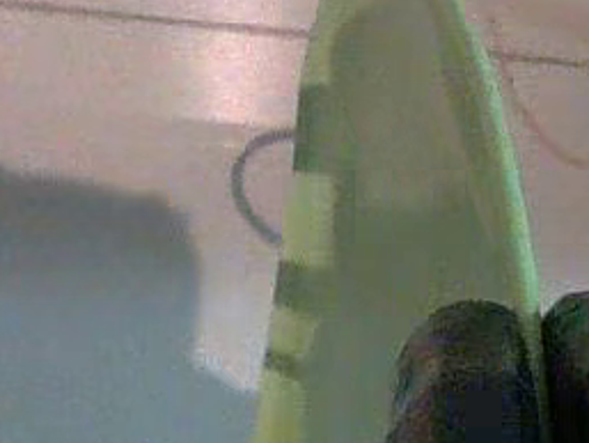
If you measured from the camera, would point (209, 228) or point (317, 63) be closer?

point (317, 63)

Please tell me the depth of point (299, 230) as seen from the camera. Use centimeters.

22.8 centimeters

depth of point (118, 434)
Use centimeters.

61.5 centimeters

